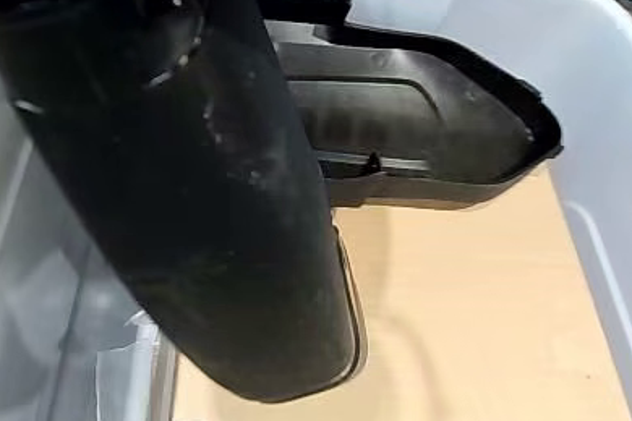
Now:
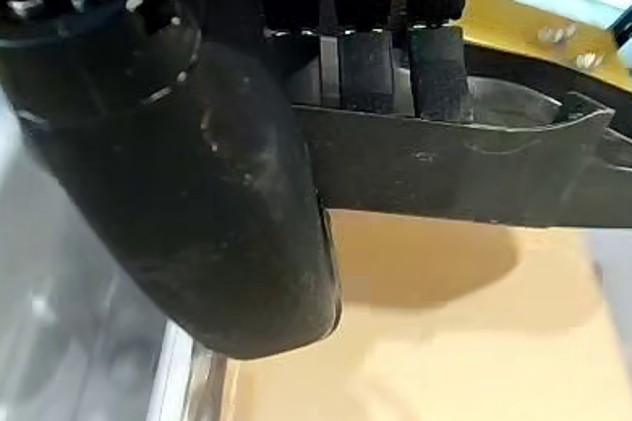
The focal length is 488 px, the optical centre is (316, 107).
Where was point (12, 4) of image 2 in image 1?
on the gripper
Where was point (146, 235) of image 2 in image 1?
on the gripper
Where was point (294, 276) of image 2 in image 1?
on the gripper
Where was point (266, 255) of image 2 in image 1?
on the gripper
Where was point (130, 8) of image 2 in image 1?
on the gripper
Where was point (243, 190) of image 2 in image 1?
on the gripper
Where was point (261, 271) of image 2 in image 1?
on the gripper
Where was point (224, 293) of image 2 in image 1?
on the gripper
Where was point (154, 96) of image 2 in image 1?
on the gripper
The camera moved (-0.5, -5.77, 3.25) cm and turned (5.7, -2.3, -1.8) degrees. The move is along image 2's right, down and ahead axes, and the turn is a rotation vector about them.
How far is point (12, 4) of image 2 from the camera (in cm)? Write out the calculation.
Same point in image 1: it moves with the camera, so can't triangulate
Estimated depth ≈ 5.1 cm
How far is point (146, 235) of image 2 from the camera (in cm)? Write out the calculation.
Same point in image 1: it moves with the camera, so can't triangulate
Estimated depth ≈ 6.5 cm
